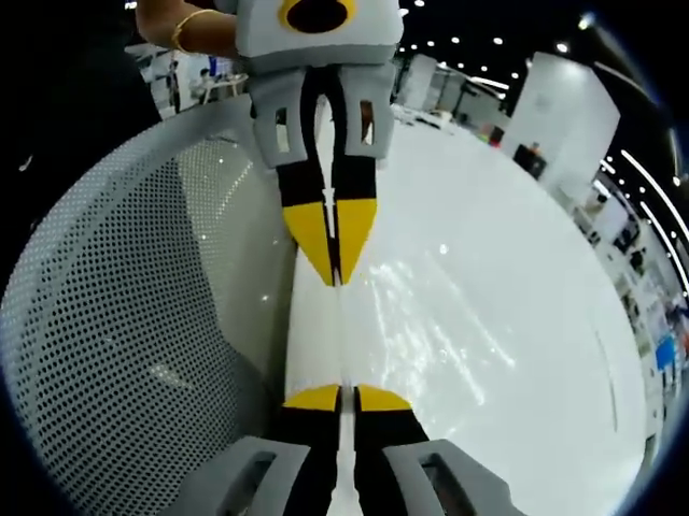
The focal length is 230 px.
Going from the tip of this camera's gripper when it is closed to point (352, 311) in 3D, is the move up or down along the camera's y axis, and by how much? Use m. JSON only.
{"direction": "up", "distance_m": 0.023}

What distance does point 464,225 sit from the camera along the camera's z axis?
326mm

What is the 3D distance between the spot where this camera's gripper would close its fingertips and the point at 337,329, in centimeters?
6.0

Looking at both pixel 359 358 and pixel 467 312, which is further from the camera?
pixel 467 312

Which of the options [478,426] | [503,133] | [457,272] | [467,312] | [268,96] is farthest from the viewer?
[503,133]

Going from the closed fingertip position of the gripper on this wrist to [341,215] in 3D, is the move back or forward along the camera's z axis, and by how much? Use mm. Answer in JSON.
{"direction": "back", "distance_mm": 22}

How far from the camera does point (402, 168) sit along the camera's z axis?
415 millimetres

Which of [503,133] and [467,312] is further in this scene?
[503,133]

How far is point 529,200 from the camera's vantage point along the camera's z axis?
1.818 ft

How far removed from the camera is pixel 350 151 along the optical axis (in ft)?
0.302

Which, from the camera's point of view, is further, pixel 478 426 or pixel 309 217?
pixel 478 426

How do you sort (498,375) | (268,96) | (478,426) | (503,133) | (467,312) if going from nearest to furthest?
1. (268,96)
2. (478,426)
3. (498,375)
4. (467,312)
5. (503,133)

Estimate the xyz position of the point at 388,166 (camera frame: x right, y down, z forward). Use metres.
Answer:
(0.084, -0.214, 0.408)

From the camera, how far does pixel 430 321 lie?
0.668ft

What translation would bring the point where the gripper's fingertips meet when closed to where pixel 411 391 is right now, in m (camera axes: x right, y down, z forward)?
(0.042, 0.039, 0.032)

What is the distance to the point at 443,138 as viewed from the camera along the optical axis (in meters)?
0.742

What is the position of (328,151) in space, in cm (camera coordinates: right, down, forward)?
(-3.3, -24.6, 40.7)

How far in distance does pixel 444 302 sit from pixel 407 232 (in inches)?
4.13

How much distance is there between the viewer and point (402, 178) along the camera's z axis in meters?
0.381

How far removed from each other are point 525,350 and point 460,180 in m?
0.409

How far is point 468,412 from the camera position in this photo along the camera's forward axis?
151 millimetres

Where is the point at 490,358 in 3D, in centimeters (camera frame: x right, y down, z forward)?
(14.7, 8.6, 18.7)

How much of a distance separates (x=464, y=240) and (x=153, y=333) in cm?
36.1

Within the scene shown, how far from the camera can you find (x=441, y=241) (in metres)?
0.285

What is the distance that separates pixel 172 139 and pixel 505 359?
36.6 cm

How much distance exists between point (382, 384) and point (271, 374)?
0.283ft

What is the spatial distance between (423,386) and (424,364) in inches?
0.77
